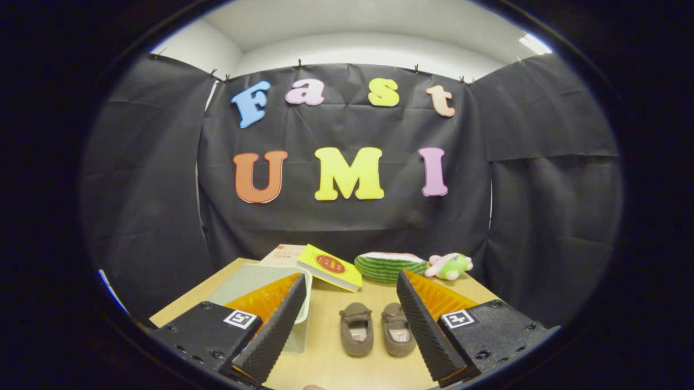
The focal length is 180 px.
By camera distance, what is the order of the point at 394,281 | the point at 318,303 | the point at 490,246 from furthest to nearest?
1. the point at 490,246
2. the point at 394,281
3. the point at 318,303

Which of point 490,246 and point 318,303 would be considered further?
point 490,246

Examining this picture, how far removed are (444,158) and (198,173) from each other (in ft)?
4.805

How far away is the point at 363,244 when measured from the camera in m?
0.905

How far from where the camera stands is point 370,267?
2.135ft

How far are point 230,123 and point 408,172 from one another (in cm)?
114.2

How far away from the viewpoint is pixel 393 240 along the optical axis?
910mm

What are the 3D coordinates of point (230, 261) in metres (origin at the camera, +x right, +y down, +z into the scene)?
(-0.753, 0.485, 0.917)

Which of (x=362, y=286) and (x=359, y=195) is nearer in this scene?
(x=362, y=286)

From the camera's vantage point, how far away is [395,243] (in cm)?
91.0

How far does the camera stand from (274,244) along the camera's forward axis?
0.908m

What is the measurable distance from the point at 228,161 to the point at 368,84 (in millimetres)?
996

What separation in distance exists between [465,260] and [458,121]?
34.63 inches

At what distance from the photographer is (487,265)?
2.604 feet

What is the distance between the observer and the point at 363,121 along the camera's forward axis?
92.1 centimetres

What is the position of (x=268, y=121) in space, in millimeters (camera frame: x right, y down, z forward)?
(-464, -497, 921)

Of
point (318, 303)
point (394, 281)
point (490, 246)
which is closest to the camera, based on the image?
point (318, 303)

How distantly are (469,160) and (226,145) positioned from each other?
1451 millimetres

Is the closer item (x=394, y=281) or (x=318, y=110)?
(x=394, y=281)

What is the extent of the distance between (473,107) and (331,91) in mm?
936

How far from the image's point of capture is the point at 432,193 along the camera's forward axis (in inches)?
35.07

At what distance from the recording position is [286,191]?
0.924 m

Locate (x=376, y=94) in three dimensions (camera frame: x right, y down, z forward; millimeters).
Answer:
(171, -679, 912)
